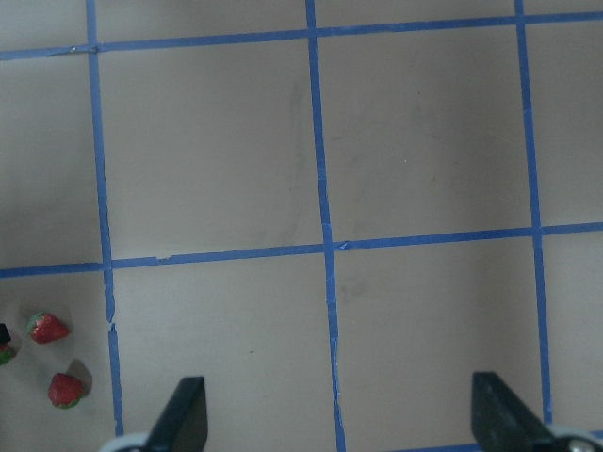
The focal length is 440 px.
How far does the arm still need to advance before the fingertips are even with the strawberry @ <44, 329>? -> The strawberry @ <44, 329> is 28.6 cm ahead.
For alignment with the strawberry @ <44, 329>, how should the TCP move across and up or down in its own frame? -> It's 28.5 cm left and 7.9 cm down in the gripper's frame.
